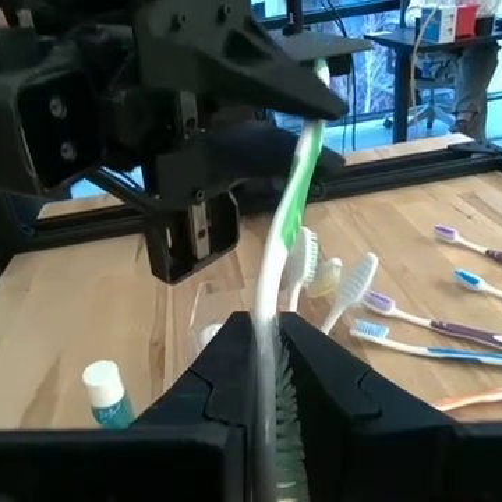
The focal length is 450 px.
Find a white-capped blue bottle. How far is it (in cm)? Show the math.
Position in the image: (110, 403)
Opposite edges: (91, 401), (124, 390)
Span in pixels = sqrt((124 - 91)^2 + (401 - 390)^2) = 35 px
Actual span: about 2.1 cm
Depth = focal length * actual span / span in pixels = 450 * 2.1 / 35 = 27.0 cm
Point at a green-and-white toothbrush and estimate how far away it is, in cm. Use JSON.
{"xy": [290, 467], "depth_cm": 8.1}
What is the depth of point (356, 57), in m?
3.043
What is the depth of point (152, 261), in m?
0.238
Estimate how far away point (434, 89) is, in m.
2.863
